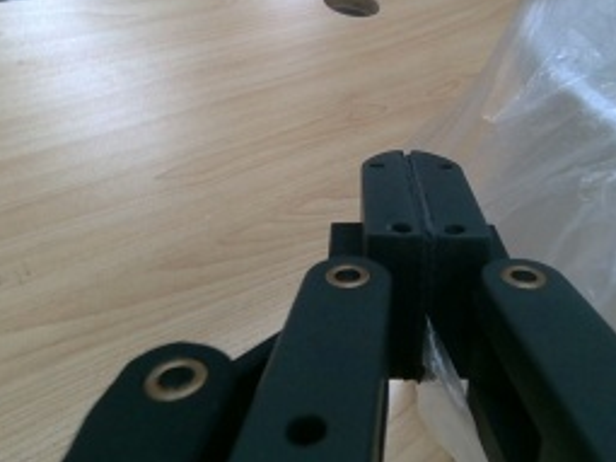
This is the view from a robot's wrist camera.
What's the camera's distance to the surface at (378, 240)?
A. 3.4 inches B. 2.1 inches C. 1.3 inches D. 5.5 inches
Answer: A. 3.4 inches
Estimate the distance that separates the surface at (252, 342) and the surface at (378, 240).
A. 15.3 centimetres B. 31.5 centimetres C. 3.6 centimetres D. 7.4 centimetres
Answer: A. 15.3 centimetres
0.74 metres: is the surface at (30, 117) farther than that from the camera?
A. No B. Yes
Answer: A. No
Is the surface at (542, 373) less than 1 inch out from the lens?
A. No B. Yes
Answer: A. No
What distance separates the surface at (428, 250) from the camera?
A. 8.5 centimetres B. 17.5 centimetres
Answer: A. 8.5 centimetres
